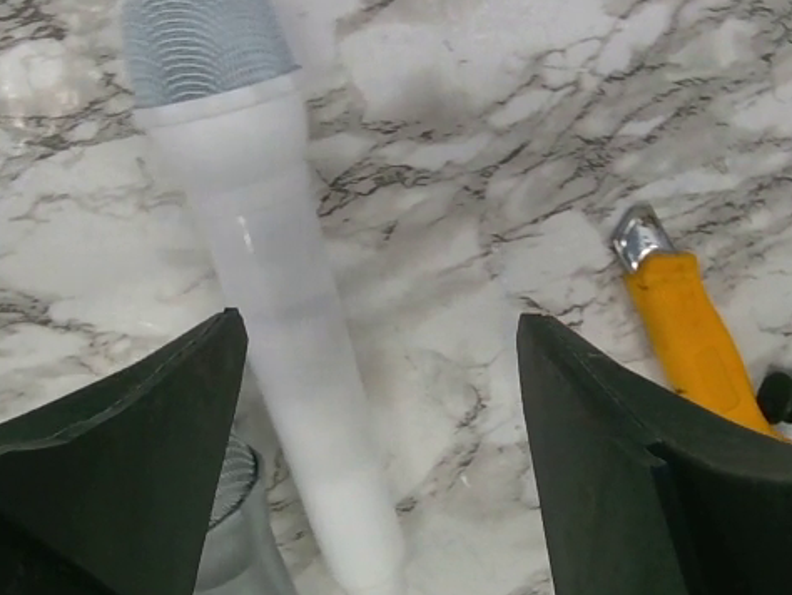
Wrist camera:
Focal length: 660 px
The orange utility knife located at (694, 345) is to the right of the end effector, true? Yes.
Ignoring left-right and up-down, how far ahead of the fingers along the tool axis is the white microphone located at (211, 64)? 0.067 m.
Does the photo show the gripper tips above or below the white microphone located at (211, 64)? Below.
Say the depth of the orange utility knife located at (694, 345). 0.253 m.
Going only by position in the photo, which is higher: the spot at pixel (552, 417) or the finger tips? The finger tips.
